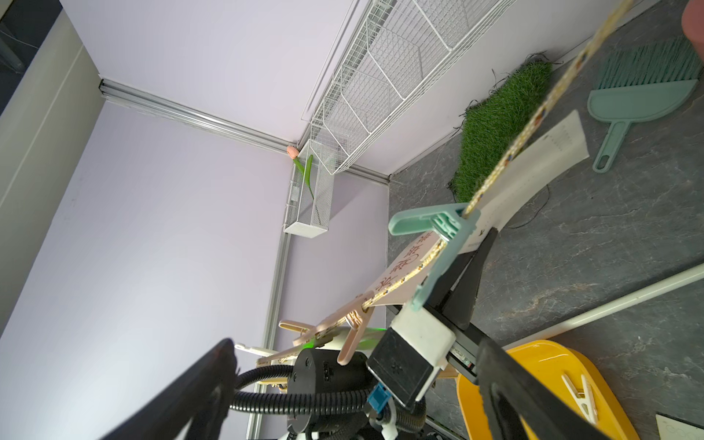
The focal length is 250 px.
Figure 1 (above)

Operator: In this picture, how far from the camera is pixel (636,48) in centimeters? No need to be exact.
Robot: Approximately 40 centimeters.
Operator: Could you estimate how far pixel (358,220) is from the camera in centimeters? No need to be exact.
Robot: Approximately 97 centimeters.
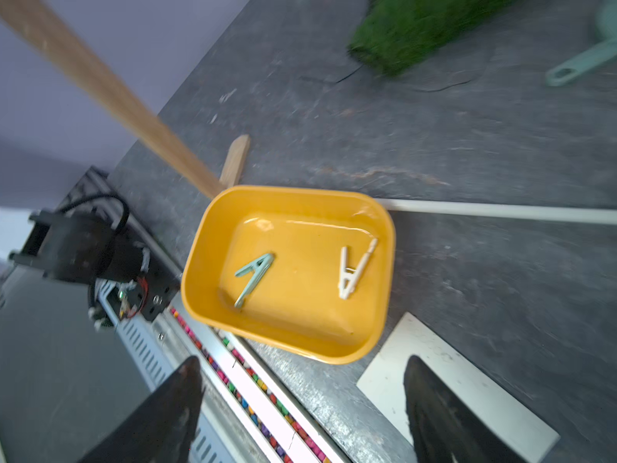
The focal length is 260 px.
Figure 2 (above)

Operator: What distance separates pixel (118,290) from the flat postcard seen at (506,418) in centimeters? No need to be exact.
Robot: It's about 53 centimeters.
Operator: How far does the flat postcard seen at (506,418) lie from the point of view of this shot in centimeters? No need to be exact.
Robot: The depth is 24 centimeters.
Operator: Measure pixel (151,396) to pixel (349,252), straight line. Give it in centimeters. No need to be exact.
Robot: It's about 28 centimeters.
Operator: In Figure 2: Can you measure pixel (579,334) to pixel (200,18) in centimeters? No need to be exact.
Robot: It comes to 83 centimeters.
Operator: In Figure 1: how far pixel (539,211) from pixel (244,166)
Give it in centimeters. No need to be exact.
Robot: Roughly 83 centimeters.
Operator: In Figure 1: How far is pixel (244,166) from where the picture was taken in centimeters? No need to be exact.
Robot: Pixel (244,166) sits about 84 centimeters away.
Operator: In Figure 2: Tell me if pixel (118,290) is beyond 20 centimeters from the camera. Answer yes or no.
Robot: yes
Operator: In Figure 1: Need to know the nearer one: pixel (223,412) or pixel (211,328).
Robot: Pixel (223,412) is nearer the lens.
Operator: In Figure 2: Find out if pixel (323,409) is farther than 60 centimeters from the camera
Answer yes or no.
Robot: no
